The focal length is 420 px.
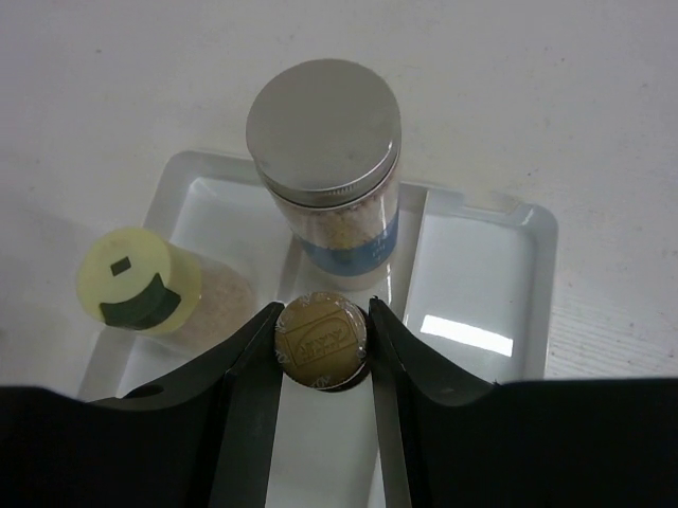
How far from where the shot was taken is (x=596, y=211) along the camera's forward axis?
0.936ft

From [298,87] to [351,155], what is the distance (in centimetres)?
3.7

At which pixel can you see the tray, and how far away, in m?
[466, 333], 0.270 m

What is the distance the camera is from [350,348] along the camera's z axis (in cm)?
11.6

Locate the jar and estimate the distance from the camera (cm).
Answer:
[323, 127], 15.2 cm

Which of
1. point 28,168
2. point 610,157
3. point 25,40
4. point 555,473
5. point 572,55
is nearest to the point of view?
point 555,473

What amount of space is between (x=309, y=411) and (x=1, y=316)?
0.247 meters

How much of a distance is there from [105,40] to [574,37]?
40.7 centimetres

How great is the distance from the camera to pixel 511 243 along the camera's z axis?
28.2 cm

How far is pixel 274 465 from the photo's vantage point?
25.9 cm

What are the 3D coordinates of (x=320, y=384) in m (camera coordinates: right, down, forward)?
(-0.006, 0.035, 0.116)

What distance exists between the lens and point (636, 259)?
0.898ft

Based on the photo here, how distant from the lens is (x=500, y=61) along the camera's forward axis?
0.327m

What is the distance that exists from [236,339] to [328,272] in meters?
0.140

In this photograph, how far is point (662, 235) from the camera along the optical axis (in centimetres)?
27.6

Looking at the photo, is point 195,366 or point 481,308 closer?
point 195,366

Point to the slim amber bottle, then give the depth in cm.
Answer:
(320, 339), 11.6 cm

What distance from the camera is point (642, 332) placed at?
0.261 m

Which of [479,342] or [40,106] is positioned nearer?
[479,342]

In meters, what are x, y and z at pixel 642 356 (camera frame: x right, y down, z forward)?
(0.188, 0.061, 0.257)
